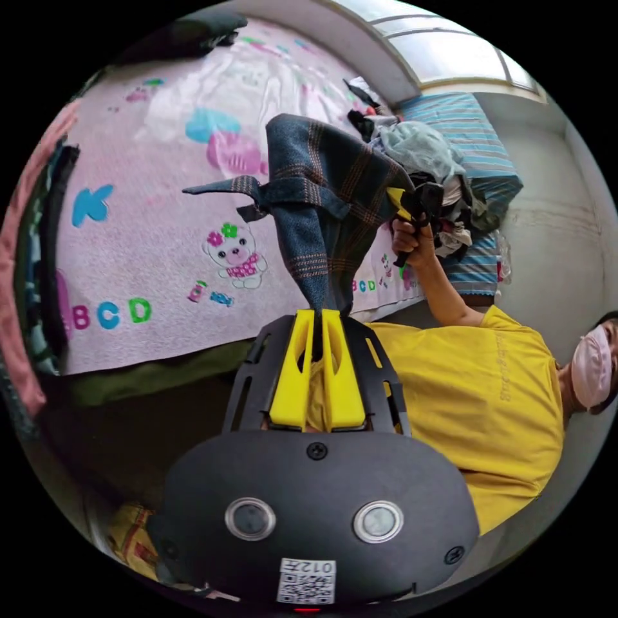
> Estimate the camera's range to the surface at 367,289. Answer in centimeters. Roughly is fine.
72cm
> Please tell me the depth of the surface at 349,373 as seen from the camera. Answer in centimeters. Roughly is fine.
8cm
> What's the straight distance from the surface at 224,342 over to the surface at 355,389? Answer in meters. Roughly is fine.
0.37m
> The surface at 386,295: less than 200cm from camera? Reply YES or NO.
YES
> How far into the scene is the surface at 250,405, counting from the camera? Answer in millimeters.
65mm
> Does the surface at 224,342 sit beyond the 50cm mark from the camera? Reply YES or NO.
NO
